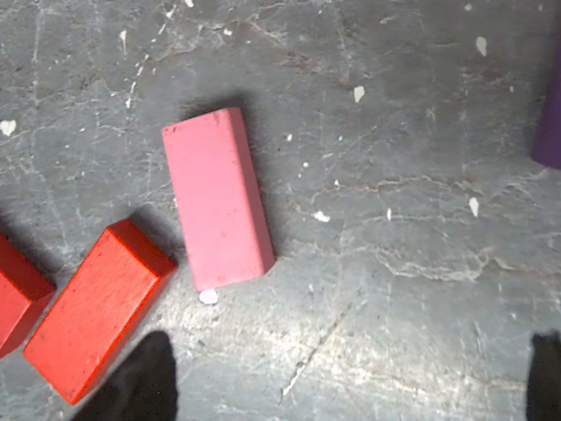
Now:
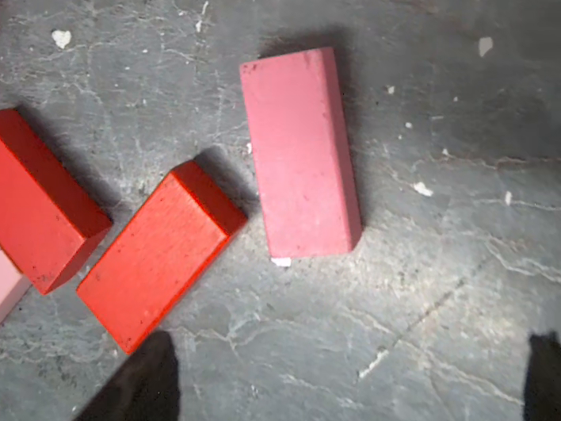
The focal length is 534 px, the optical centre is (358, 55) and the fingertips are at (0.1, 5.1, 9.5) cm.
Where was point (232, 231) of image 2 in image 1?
[163, 276]
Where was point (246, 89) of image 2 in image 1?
[169, 149]
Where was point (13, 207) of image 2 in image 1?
out of view
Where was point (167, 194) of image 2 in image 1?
[104, 249]
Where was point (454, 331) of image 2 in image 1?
[358, 336]
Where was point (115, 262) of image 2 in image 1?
[59, 319]
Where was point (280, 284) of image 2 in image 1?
[209, 320]
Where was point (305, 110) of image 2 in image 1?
[218, 160]
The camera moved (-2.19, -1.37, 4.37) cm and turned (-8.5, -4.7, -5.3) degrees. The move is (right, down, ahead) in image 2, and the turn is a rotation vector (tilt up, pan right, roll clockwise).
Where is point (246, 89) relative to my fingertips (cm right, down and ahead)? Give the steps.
In image 1: (169, 149)
Lens distortion: small, but non-square pixels can throw off triangulation
Depth ≈ 16.9 cm
Right of the camera = (x − centre x) × depth / focal length = (246 − 358) × 16.9 / 534 = -3.5 cm
Down from the camera = (y − centre y) × depth / focal length = (89 − 55) × 16.9 / 534 = 1.1 cm
From the fingertips = (right, down, depth) − fingertips = (-3.5, 1.1, 16.9) − (0.1, 5.1, 9.5) = (-3.6, -4.0, 7.4) cm
Between the fingers? no
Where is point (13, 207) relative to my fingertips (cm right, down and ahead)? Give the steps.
In image 1: out of view, so can't triangulate
Depth ≈ 19.5 cm
Right of the camera ≈ -12.6 cm
Down from the camera ≈ 5.2 cm
From the fingertips = (right, down, depth) − fingertips = (-12.6, 5.2, 19.5) − (0.1, 5.1, 9.5) = (-12.7, 0.1, 10.0) cm
Between the fingers? no
